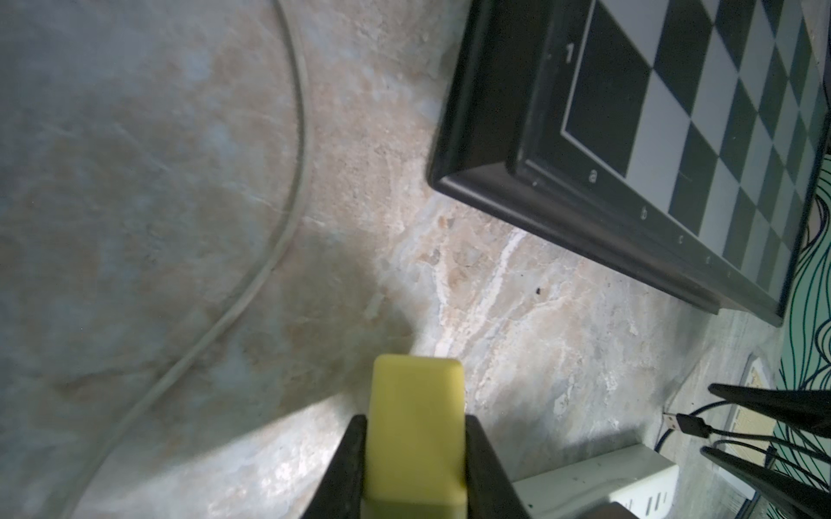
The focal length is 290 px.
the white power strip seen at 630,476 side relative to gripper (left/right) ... right
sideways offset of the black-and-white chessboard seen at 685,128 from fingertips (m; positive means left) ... -0.12
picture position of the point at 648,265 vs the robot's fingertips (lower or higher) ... higher
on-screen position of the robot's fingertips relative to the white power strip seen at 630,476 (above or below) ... above
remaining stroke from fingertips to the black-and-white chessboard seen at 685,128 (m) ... 0.07
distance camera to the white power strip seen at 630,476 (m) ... 0.19
